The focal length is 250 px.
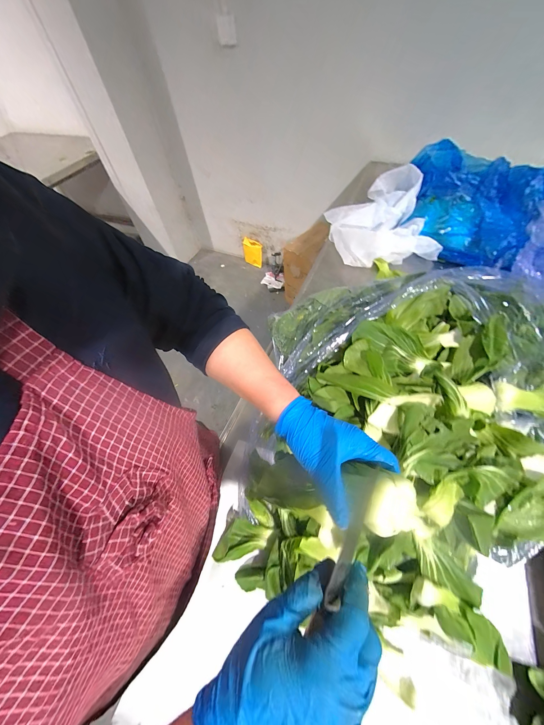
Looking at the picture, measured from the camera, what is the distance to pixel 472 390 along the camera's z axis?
41.0 cm

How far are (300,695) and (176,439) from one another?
0.194 meters

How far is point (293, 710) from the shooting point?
0.158 metres

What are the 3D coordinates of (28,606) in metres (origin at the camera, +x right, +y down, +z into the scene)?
(-0.120, 0.120, 0.125)

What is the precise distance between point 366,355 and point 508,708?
1.742 feet

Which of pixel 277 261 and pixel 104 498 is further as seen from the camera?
pixel 277 261

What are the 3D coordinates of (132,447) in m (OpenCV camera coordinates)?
(-0.108, 0.066, 0.197)

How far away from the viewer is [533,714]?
0.340m

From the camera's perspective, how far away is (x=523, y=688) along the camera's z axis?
0.356 m

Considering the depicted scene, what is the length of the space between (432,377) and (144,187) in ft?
6.904

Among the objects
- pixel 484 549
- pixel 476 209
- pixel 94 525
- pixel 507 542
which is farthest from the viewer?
pixel 476 209

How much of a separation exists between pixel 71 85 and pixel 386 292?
2.047 metres

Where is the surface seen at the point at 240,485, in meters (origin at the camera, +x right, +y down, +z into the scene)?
(-0.064, 0.251, 0.518)

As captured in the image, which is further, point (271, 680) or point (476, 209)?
point (476, 209)

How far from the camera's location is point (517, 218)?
764 millimetres

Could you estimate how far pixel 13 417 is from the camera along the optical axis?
130mm

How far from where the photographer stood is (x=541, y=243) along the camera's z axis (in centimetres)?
64.6

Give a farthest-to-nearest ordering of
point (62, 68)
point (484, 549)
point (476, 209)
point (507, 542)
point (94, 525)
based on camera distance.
1. point (62, 68)
2. point (476, 209)
3. point (507, 542)
4. point (484, 549)
5. point (94, 525)

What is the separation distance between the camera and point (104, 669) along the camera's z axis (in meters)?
0.183

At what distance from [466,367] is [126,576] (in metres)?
0.537

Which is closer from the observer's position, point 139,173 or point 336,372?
point 336,372

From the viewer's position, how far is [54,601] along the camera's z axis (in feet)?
0.435

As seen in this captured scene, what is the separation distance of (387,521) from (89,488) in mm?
238
